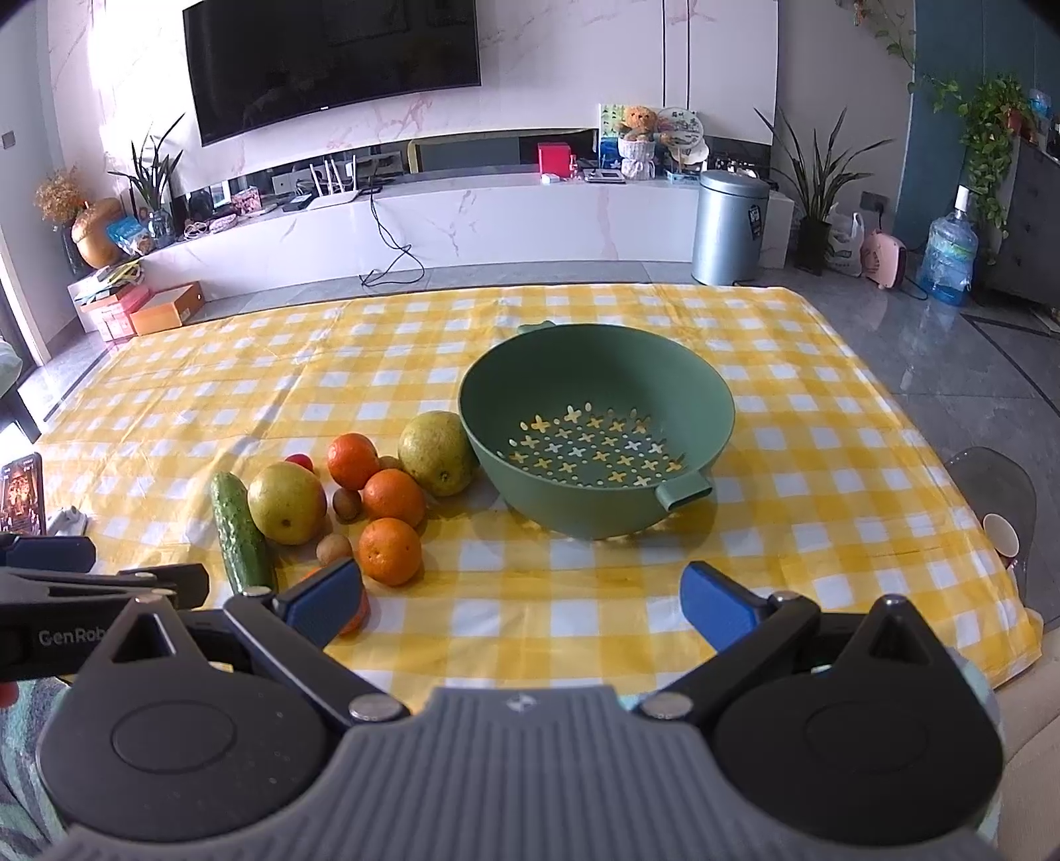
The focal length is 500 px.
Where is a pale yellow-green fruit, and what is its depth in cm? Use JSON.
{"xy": [436, 452], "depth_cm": 34.8}
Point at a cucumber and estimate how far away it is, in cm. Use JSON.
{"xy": [244, 551], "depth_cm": 30.8}
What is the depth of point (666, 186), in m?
1.595
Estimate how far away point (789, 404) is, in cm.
45.1
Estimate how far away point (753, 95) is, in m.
1.487
